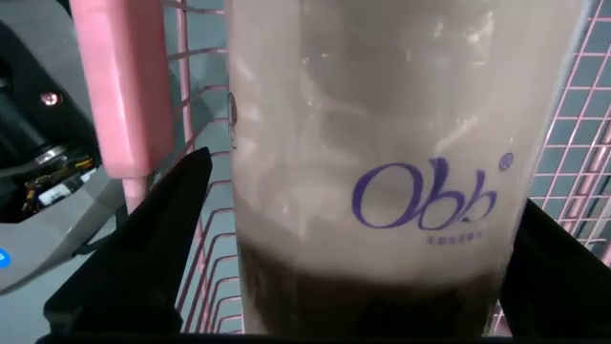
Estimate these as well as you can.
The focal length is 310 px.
Distance (the surface at (60,15), the surface at (64,240)) = 42.6 centimeters
farther item, the surface at (64,240) vs the surface at (81,98) = the surface at (64,240)
the surface at (195,169) depth = 11.2 centimeters
